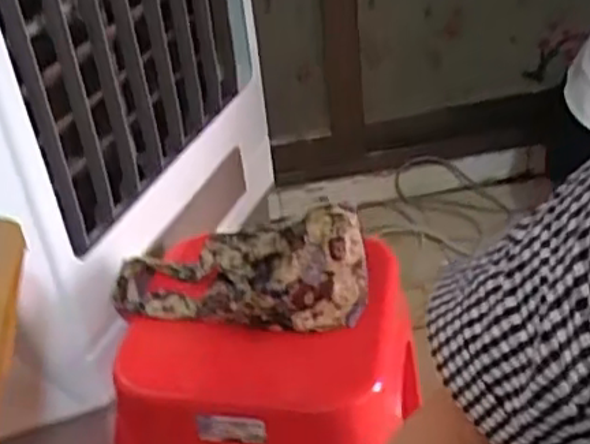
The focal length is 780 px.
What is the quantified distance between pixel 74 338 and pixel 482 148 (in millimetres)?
972

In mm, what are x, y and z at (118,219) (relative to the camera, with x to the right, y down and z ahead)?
(-201, -3, 882)

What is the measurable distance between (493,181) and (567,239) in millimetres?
1338

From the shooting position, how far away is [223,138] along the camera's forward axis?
1.007 m

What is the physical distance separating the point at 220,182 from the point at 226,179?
0.015 metres

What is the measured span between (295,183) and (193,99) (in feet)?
1.640

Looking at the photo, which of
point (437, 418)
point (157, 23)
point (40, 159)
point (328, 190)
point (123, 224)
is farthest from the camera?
point (328, 190)

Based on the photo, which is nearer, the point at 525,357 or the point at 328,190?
the point at 525,357

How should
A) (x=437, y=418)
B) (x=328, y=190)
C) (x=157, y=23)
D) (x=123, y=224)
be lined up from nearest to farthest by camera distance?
(x=437, y=418) → (x=157, y=23) → (x=123, y=224) → (x=328, y=190)

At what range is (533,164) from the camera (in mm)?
1599

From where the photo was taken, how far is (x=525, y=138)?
1.573 m

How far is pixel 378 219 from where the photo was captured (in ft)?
4.818

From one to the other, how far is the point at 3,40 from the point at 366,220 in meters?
0.894

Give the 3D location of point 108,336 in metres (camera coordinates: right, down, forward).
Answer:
(-0.210, 0.129, 0.870)

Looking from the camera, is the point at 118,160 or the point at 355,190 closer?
the point at 118,160

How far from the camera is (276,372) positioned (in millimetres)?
770

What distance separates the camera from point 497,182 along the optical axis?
1.587 meters

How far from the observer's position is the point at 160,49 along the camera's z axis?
84.1 centimetres

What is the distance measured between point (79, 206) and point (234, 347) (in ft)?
0.728

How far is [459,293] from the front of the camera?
1.202ft

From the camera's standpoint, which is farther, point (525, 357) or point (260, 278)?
point (260, 278)

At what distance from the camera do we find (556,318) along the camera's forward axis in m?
0.284

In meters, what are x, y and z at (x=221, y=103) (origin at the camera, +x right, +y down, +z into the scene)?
(-0.096, -0.156, 1.029)
